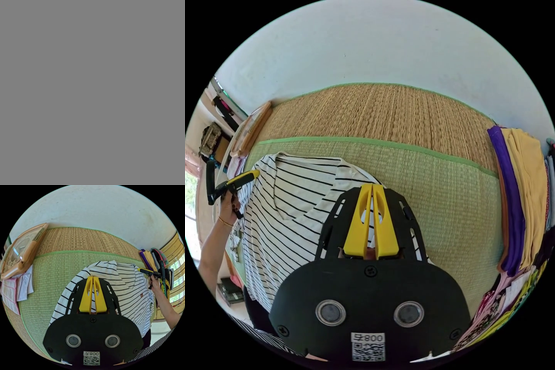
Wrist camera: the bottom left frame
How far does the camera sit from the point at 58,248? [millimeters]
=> 188 millimeters
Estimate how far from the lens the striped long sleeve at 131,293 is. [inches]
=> 9.4 inches
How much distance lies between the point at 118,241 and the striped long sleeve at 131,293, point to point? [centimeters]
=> 43.2 centimeters
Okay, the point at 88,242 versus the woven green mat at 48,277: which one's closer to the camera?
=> The woven green mat at 48,277
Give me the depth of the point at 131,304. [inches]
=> 8.7 inches
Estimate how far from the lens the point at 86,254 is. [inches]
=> 8.7 inches
